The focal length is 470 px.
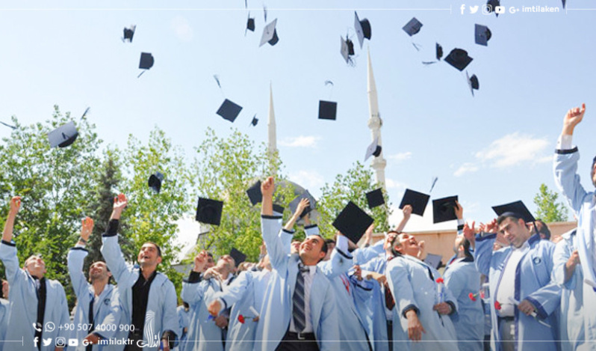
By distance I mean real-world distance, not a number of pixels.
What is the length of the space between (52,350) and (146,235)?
53.3 feet

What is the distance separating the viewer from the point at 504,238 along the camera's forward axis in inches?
200

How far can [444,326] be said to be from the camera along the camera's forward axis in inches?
161

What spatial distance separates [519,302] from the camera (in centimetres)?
420

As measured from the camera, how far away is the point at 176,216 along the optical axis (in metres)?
22.6

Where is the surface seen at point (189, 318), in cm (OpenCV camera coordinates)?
(-130, 171, 561)

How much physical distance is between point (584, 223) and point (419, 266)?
136 cm

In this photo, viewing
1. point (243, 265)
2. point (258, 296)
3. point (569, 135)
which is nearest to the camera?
point (569, 135)

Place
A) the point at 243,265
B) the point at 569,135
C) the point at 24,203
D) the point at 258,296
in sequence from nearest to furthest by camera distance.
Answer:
the point at 569,135 < the point at 258,296 < the point at 243,265 < the point at 24,203

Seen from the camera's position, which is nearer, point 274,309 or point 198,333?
point 274,309

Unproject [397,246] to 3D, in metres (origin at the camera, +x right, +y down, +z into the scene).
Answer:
(0.98, 0.69, 4.59)

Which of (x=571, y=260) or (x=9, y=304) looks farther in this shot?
(x=9, y=304)

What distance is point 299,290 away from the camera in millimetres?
4117

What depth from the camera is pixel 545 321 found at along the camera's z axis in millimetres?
4121

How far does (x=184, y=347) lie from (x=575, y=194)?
15.1 ft

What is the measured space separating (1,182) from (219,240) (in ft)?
32.1

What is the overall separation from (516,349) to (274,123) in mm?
44341

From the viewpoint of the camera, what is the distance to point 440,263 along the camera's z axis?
8898 mm

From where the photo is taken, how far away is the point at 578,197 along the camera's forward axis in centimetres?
361

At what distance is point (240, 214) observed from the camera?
2317 centimetres

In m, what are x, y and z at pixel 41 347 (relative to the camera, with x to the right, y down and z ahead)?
(-2.92, 1.95, 5.33)

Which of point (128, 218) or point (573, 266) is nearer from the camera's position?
point (573, 266)

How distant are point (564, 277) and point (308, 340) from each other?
2243mm
